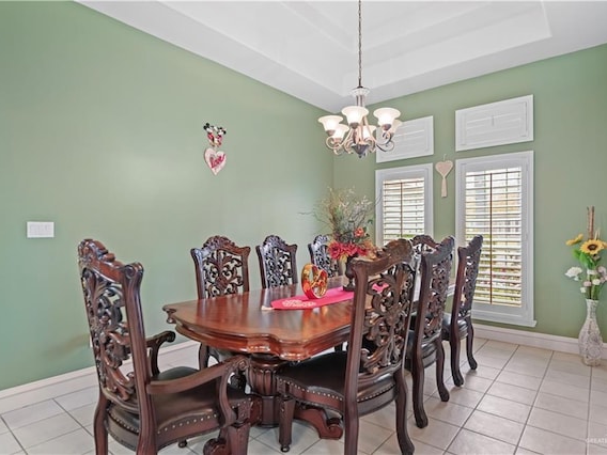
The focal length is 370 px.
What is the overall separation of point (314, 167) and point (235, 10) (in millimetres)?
2377

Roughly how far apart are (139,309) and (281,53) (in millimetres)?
3563

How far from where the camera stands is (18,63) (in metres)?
2.73

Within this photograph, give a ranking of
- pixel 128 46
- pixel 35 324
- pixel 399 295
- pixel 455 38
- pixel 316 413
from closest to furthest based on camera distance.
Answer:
1. pixel 399 295
2. pixel 316 413
3. pixel 35 324
4. pixel 128 46
5. pixel 455 38

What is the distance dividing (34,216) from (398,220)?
401cm

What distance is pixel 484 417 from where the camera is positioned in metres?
2.52

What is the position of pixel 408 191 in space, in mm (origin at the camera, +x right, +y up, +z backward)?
(1400, 476, -4945)

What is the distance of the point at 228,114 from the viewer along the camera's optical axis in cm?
418

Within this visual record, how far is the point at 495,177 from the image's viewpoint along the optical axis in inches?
167

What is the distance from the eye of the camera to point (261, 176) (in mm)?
4584

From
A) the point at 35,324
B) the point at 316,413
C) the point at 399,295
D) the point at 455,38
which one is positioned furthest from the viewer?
the point at 455,38

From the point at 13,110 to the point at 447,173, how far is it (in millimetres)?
4302

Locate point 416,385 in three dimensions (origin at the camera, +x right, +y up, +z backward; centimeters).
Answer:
(72, -100, -237)

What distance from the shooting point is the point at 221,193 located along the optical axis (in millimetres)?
4116

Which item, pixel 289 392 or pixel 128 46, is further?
pixel 128 46

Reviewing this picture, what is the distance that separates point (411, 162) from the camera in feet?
16.1

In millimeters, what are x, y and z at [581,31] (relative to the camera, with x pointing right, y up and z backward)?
(2558, 1801, -3413)

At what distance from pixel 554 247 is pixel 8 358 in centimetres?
495

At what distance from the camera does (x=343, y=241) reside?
264 cm

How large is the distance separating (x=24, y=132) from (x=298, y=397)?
270 cm

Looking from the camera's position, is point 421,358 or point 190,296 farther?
point 190,296

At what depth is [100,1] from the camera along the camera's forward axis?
118 inches

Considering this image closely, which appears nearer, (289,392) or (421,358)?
(289,392)
